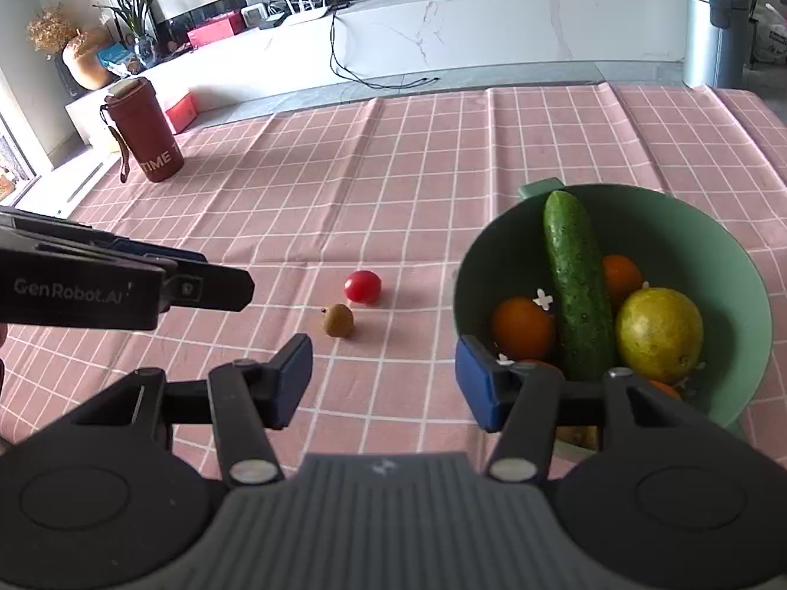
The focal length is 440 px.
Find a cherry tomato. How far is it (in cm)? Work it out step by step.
Pixel: (363, 287)
Opposite edges: (344, 287), (381, 287)
Size in the image = 381 - 344 = 37 px
Physical size: about 3.0 cm
Distance from the camera = focal length * physical size / size in the image = 440 * 3.0 / 37 = 35.7 cm
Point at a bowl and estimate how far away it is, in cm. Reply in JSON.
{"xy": [681, 250], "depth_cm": 26.7}
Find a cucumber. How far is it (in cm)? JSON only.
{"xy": [583, 306], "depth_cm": 25.2}
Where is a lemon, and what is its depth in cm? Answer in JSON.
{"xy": [658, 325], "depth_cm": 22.1}
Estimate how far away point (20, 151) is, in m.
2.126
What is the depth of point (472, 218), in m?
0.418
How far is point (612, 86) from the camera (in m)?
0.555
